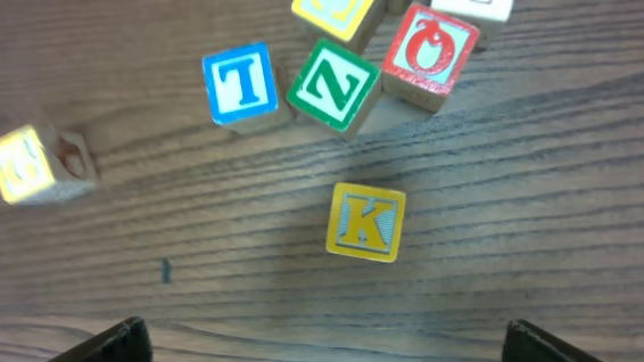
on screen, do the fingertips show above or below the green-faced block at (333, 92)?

below

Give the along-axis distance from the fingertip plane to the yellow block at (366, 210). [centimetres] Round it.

about 7 centimetres

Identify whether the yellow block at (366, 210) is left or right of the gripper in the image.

right

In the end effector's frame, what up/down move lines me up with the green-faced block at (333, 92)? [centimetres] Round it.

5 centimetres up

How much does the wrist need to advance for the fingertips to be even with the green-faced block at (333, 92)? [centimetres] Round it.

about 9 centimetres

